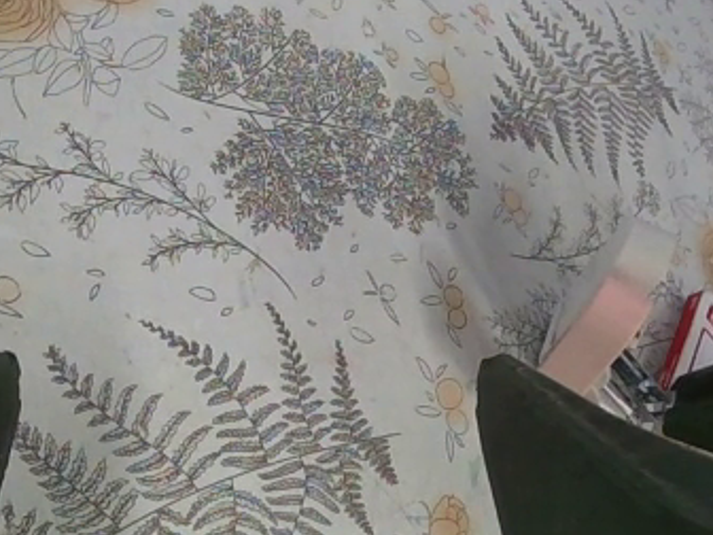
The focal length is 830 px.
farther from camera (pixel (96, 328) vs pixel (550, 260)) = pixel (550, 260)
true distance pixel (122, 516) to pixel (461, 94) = 22cm
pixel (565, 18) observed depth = 41cm
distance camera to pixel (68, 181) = 23cm
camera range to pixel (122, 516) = 21cm
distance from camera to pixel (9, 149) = 22cm
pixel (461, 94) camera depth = 35cm
